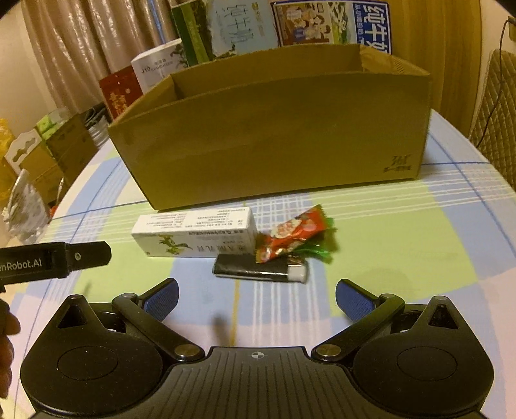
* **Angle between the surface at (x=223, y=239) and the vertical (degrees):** 8
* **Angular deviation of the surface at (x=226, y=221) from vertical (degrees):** 89
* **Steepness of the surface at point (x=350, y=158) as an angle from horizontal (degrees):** 88
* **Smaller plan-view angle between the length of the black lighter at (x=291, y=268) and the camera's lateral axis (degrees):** 11
